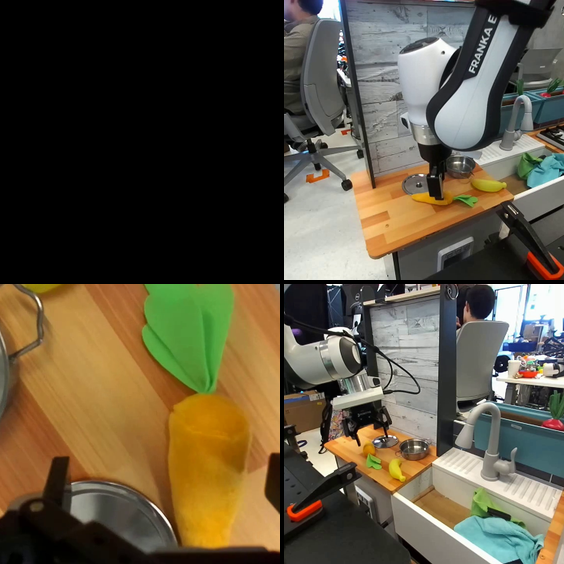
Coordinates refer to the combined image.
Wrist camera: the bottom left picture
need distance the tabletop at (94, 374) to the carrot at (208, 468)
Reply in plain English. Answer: Going straight from the tabletop at (94, 374) to the carrot at (208, 468) covers 8.2 cm.
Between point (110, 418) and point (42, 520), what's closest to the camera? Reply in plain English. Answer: Looking at point (110, 418) and point (42, 520), the camera sits closer to point (42, 520).
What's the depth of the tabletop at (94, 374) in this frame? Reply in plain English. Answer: From the lens, the tabletop at (94, 374) is about 20.7 cm away.
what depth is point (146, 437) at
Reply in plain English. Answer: The photo places point (146, 437) at a depth of 21.2 cm.
